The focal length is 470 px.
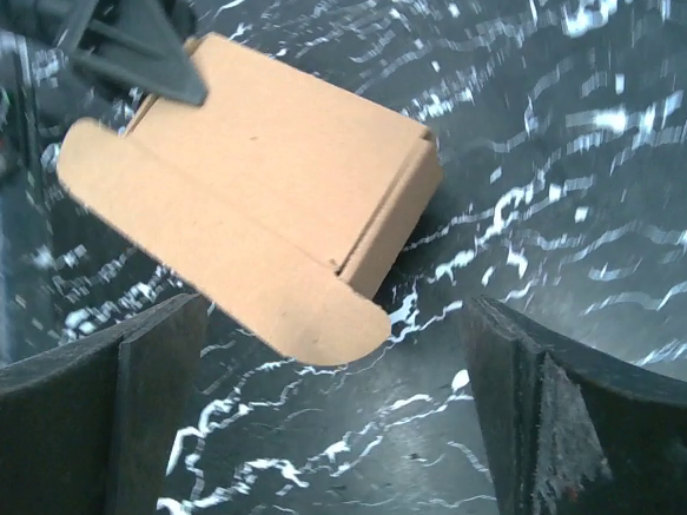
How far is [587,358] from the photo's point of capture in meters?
0.088

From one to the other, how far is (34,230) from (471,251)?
1.502 feet

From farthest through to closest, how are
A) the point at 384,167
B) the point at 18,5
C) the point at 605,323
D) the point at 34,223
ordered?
1. the point at 34,223
2. the point at 18,5
3. the point at 605,323
4. the point at 384,167

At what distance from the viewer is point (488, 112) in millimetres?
321

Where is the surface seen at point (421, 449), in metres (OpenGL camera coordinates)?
(0.049, -0.120, -0.288)

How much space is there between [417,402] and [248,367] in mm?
132

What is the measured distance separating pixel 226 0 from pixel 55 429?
1.570 feet

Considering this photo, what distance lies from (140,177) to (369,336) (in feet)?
0.557

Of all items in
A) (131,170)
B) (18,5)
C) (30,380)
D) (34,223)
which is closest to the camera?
(30,380)

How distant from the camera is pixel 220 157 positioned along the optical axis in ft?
0.911

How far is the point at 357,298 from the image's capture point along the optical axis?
230 mm

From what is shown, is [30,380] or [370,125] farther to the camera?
[370,125]

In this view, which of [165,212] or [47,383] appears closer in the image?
[47,383]

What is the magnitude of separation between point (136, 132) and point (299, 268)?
154 millimetres

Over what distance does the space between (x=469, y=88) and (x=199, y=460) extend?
0.340 metres

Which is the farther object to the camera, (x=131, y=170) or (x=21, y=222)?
(x=21, y=222)

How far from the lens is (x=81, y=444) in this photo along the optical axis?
0.284ft

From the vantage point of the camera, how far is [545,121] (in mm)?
303

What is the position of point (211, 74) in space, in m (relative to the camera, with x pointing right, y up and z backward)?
(-0.085, 0.118, -0.299)

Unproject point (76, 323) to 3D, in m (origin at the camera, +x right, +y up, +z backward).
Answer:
(-0.250, -0.062, -0.437)

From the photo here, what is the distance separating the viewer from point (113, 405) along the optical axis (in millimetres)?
97

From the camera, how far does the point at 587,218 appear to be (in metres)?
0.280

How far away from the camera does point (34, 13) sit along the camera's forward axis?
31.3cm
